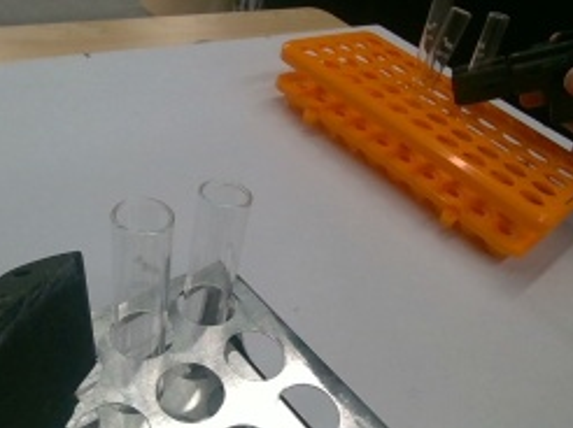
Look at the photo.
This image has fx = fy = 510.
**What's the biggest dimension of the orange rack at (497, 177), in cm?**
24.0

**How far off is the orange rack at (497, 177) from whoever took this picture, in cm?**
33.9

